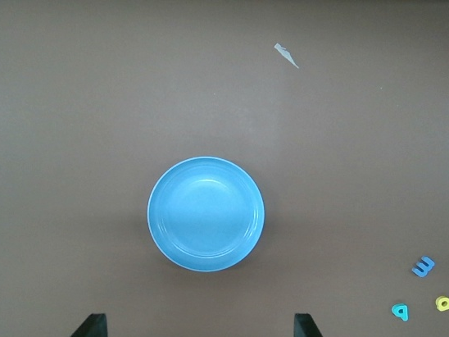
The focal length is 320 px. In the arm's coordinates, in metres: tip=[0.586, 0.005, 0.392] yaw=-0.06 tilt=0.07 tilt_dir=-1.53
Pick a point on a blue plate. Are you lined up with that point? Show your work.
Blue plate: pixel (206, 212)
Spot straight below the gripper: (213, 202)
Offset right in the picture ~ -0.014 m
Offset up in the picture ~ -0.018 m
Picture right, in the arm's axes = (cos(yaw), sin(yaw)) = (cos(-0.06), sin(-0.06)) = (0.998, -0.060)
Picture up, in the arm's axes = (-sin(yaw), cos(yaw)) = (0.060, 0.998)
Move = offset right * picture right + offset up * picture up = -0.014 * (0.998, -0.060) + (-0.018) * (0.060, 0.998) = (-0.015, -0.017) m
Target = tip + move = (0.586, 0.005) + (-0.015, -0.017) = (0.571, -0.012) m
Distance to move = sqrt((-0.015)**2 + (-0.017)**2) = 0.023 m
Lined up (within 0.02 m)? 0.023 >= 0.02, so no
